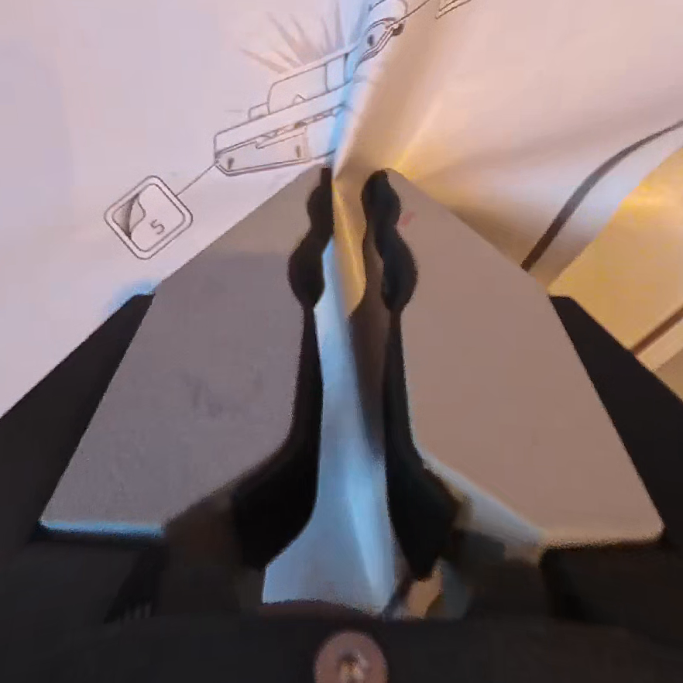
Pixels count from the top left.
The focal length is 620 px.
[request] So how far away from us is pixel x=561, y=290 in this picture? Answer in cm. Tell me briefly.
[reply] The z-distance from the camera to pixel x=561, y=290 is 14.7 cm.
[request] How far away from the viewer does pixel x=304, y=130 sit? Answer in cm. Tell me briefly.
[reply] Pixel x=304, y=130 is at a depth of 14.2 cm.
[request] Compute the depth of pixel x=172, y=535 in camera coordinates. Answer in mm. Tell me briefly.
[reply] The z-distance from the camera to pixel x=172, y=535 is 68 mm.
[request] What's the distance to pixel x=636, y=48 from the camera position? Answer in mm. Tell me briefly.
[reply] In this image, the depth of pixel x=636, y=48 is roughly 140 mm.
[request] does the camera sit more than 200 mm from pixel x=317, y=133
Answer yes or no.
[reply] no
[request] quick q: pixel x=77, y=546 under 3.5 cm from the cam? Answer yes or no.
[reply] no
